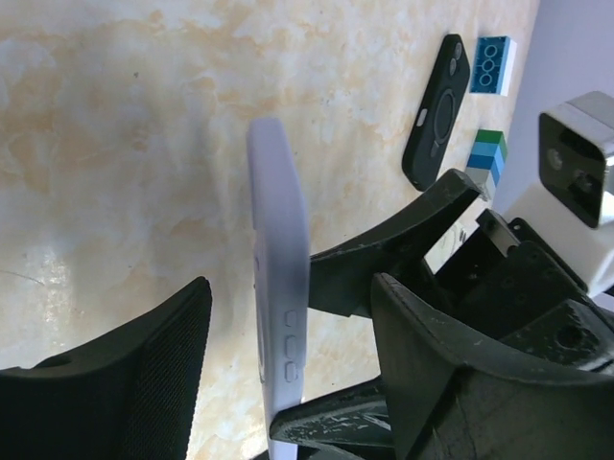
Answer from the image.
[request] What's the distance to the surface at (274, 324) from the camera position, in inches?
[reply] around 4.9 inches
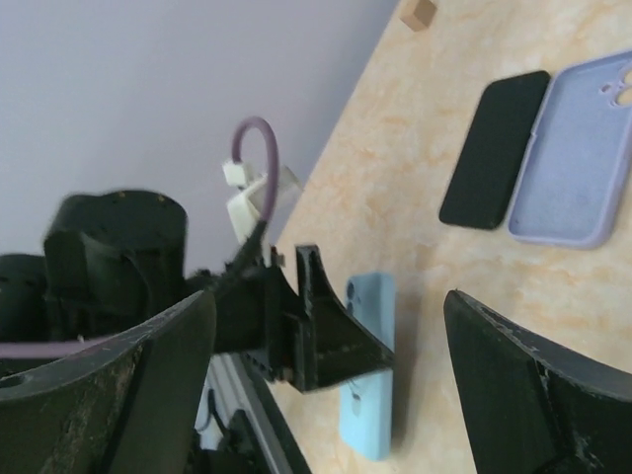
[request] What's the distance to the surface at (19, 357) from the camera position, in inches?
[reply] around 9.2 inches
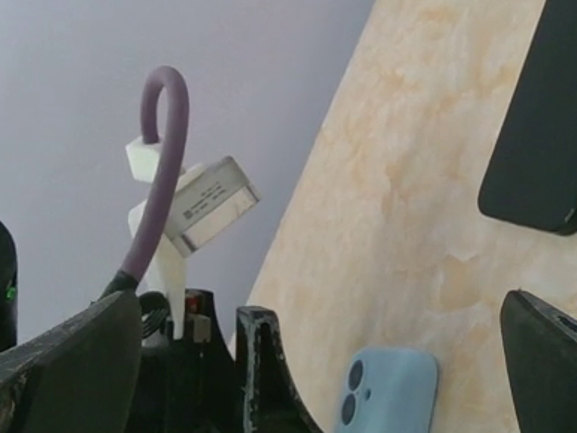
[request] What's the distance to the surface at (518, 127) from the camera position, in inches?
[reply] around 11.1 inches
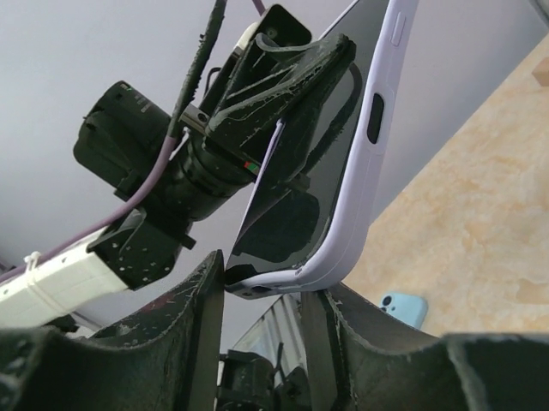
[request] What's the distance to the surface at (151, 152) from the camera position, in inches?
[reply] around 11.2 inches
